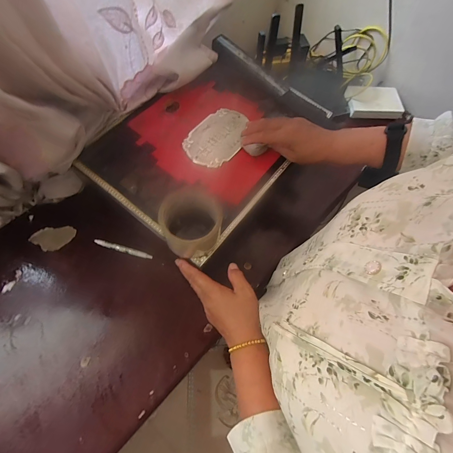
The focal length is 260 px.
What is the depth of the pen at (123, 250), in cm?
50.9
